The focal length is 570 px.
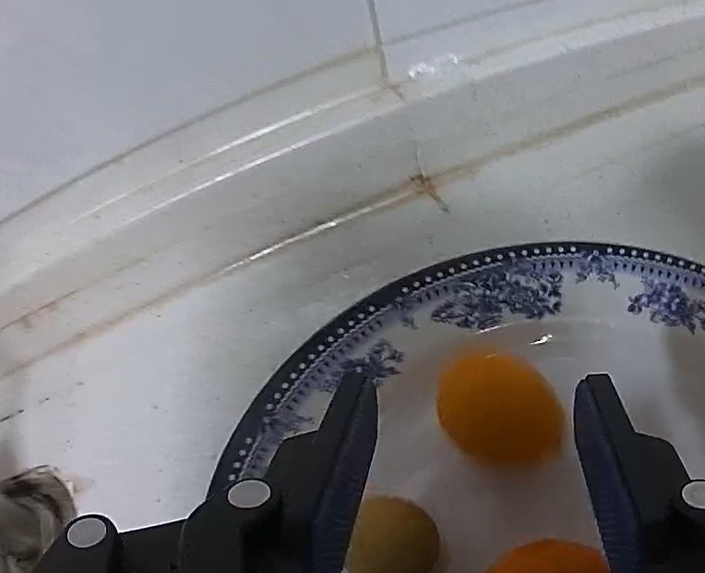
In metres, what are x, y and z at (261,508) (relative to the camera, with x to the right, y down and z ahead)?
(-0.014, 0.032, 0.079)

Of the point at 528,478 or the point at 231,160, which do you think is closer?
the point at 528,478

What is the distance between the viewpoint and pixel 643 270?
0.582ft

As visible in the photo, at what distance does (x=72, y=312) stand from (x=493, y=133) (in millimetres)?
202

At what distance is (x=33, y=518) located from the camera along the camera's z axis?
0.20m

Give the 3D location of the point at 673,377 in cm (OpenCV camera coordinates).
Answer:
(10.1, 3.1, 16.0)

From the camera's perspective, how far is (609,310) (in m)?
0.18

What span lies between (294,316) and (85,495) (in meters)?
0.11

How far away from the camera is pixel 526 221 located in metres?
0.22

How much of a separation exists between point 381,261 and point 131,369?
0.12 metres

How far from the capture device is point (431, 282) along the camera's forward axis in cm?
19.5

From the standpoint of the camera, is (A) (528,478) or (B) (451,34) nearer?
(A) (528,478)

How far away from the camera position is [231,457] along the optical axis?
17.4cm

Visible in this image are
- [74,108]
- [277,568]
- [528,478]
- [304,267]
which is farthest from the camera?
[304,267]

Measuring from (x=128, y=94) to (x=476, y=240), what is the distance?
14.5cm

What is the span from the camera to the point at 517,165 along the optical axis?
0.783 feet

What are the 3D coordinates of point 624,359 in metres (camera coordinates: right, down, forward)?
(0.087, 0.025, 0.169)

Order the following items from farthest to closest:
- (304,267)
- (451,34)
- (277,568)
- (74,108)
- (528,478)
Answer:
(304,267), (451,34), (74,108), (528,478), (277,568)

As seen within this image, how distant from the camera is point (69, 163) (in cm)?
19.7

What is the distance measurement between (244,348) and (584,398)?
0.469 ft

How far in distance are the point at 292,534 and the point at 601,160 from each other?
214 mm

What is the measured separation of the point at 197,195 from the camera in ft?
0.70

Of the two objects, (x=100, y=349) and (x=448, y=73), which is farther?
(x=100, y=349)
